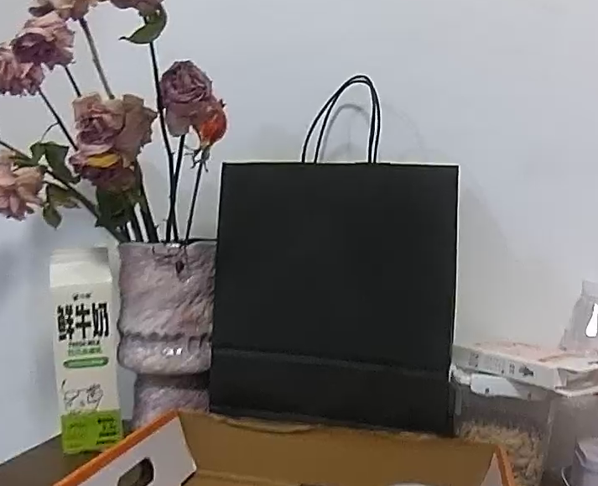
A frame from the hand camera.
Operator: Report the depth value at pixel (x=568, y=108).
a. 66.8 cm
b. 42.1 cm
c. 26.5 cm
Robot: a.
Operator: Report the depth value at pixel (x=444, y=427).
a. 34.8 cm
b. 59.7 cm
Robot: b.
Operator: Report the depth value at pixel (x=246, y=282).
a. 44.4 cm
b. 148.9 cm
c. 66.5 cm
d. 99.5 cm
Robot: c.
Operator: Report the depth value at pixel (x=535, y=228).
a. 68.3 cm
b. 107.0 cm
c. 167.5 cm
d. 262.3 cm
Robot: a.
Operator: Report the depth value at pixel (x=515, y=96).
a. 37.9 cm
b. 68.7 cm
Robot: b.
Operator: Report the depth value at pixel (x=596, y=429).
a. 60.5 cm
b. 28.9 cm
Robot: a.
